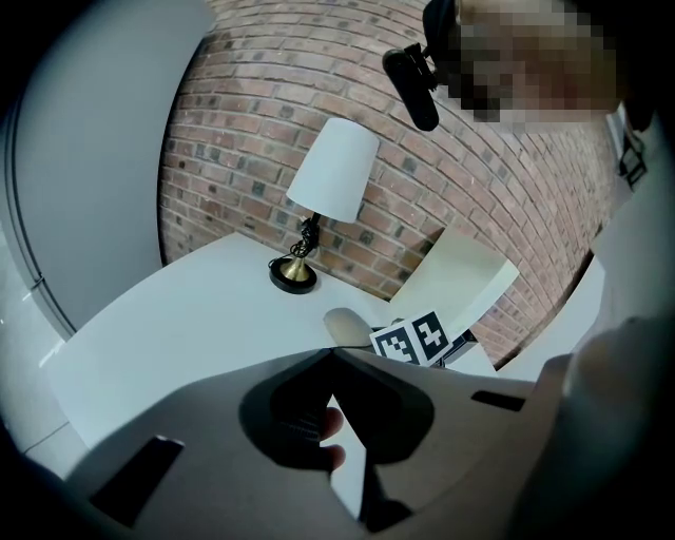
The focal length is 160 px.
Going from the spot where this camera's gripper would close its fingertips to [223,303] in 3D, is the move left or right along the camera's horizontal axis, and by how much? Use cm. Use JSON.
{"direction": "left", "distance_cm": 23.5}

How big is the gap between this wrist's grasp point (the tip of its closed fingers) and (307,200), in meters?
0.244

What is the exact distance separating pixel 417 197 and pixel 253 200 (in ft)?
1.619

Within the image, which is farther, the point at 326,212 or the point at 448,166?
the point at 448,166

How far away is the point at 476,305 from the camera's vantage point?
0.254 m

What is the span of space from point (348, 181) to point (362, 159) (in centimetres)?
5.2

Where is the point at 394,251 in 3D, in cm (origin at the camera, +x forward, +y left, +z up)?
(48.5, -18.6, 6.0)

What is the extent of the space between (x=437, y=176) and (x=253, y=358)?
0.602 metres

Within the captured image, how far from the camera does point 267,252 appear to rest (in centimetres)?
48.6

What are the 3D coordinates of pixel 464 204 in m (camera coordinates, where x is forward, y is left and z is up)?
(0.386, -0.390, 0.202)

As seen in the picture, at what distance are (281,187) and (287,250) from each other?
20.2 cm

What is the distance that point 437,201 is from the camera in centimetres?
39.8

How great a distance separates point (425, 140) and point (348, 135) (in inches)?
10.26

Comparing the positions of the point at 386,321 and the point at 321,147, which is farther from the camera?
the point at 386,321

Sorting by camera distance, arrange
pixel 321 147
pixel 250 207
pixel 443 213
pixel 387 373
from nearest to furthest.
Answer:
1. pixel 387 373
2. pixel 321 147
3. pixel 443 213
4. pixel 250 207

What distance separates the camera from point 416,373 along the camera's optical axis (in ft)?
0.227

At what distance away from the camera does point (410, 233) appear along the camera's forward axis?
45.2cm

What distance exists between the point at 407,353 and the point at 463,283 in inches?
9.59

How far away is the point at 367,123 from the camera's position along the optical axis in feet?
1.056

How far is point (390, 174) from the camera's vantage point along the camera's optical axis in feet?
1.248

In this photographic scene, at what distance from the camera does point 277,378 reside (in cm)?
6.5

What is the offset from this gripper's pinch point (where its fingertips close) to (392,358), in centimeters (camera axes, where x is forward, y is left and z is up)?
(7.3, -6.5, -6.0)

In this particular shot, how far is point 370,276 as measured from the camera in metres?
0.536

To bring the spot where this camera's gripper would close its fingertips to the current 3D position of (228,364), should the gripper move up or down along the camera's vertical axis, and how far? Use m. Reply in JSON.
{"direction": "down", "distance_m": 0.093}

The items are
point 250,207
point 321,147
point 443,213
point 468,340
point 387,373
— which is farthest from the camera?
point 250,207

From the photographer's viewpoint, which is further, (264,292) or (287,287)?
(287,287)

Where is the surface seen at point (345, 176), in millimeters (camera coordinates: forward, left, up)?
(261, -16, 168)
